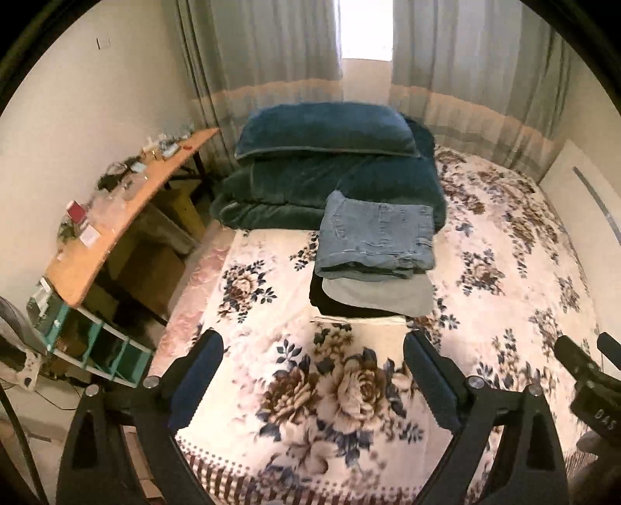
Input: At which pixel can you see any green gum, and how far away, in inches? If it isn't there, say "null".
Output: null
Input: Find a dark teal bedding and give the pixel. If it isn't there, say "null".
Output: column 330, row 171
